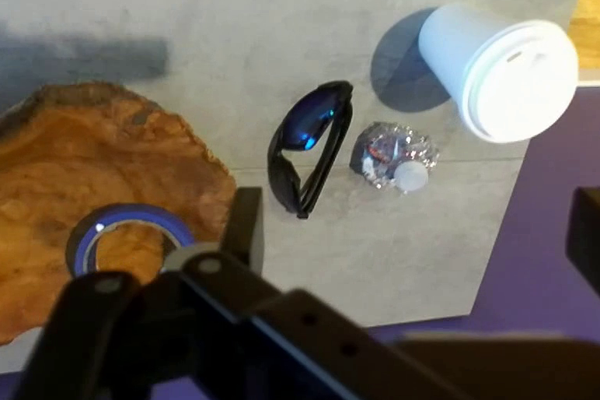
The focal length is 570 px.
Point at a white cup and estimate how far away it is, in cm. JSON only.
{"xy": [469, 55], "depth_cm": 39.6}
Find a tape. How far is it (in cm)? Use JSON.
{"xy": [143, 215], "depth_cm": 47.9}
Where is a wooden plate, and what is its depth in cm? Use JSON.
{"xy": [4, 194], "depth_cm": 44.2}
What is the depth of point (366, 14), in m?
0.46
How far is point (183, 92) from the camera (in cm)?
45.8
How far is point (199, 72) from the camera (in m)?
0.45
